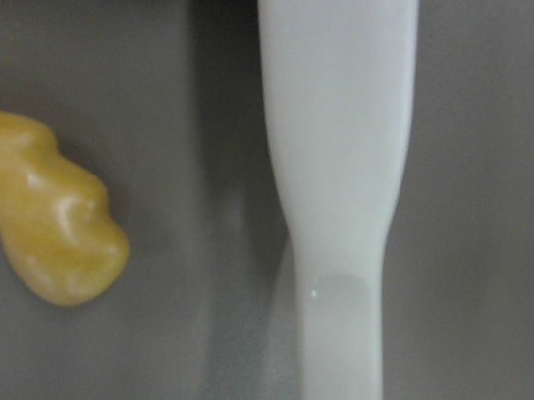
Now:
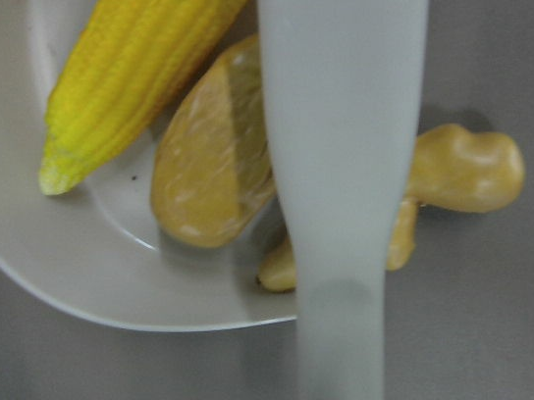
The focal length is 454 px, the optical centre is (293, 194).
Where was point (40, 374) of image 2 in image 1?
out of view
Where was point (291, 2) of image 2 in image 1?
moved
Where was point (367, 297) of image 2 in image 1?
moved
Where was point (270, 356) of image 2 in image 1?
out of view
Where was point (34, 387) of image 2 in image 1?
out of view
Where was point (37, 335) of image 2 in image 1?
out of view
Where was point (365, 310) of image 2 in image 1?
moved
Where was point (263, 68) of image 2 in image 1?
moved
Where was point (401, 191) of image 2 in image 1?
moved
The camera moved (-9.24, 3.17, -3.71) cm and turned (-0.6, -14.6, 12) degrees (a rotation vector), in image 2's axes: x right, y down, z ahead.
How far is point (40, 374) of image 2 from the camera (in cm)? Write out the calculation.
Same point in image 1: out of view, so can't triangulate
Depth by eye: about 29.3 cm
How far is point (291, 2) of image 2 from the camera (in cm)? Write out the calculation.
Same point in image 1: it moved, so can't triangulate
Depth by eye: about 10.6 cm
